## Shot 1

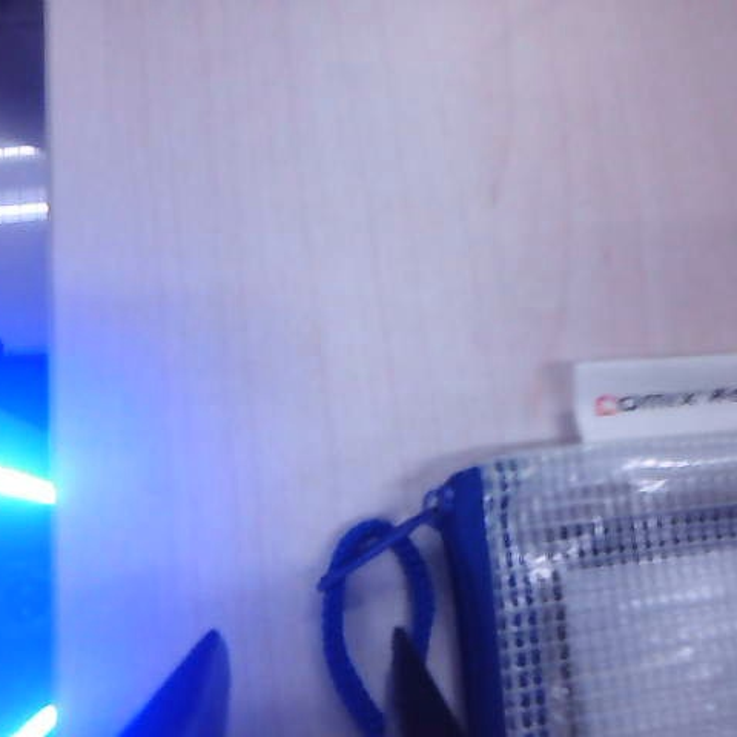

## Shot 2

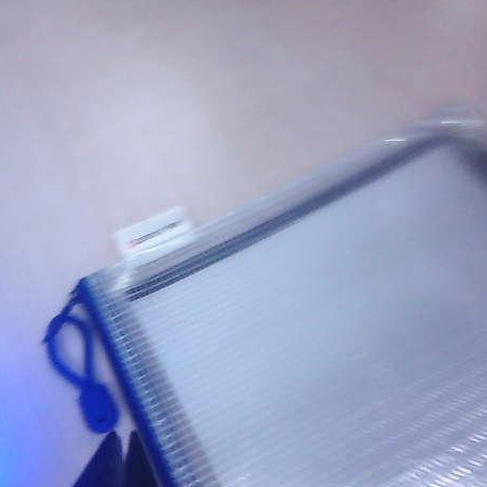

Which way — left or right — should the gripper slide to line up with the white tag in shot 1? right
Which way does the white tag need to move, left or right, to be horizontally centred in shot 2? right
